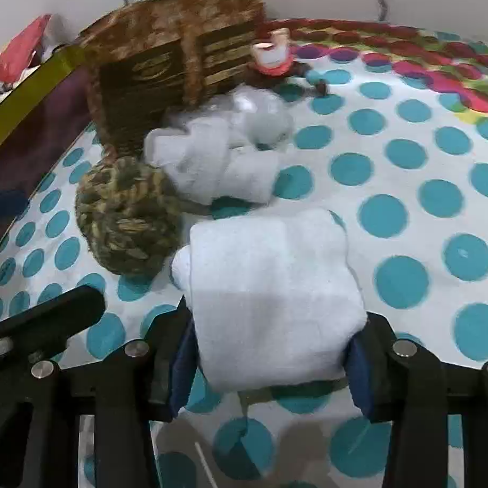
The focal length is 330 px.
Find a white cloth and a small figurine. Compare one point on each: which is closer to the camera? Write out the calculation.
White cloth: at (270, 286), depth ≈ 9.1 cm
Small figurine: at (272, 57), depth ≈ 20.1 cm
Compare the depths: 9.1 < 20.1
Answer: white cloth
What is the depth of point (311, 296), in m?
0.090
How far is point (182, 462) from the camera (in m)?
0.096
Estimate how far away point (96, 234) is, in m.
0.135
